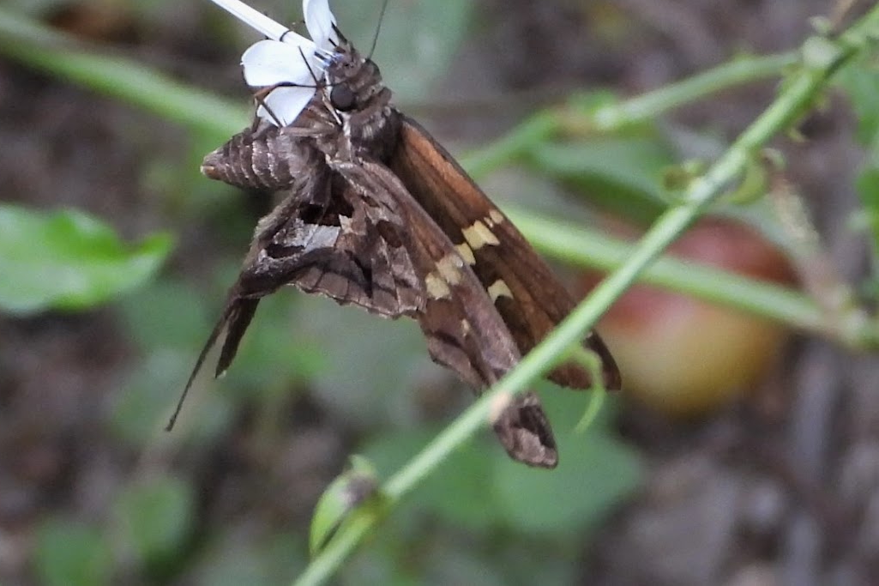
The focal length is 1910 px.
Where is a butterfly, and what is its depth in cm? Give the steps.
Position in the image: (387, 224)
Endpoints: (243, 59), (556, 462)
Apparent size = √((556 − 243)² + (462 − 59)²) = 510 px
Actual size ≈ 3.3 cm
Depth = focal length × actual size / apparent size = 1910 × 3.3 / 510 = 12.4 cm
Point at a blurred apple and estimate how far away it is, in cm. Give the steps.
Position in the image: (698, 330)
Endpoints: (641, 401), (766, 240)
Apparent size = √((766 − 641)² + (401 − 240)²) = 204 px
Actual size ≈ 2.4 cm
Depth = focal length × actual size / apparent size = 1910 × 2.4 / 204 = 22.5 cm
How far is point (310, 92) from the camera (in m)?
0.123
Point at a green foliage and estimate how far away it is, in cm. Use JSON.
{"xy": [28, 252], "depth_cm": 16.1}
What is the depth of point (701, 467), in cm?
22.9
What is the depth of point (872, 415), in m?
0.226
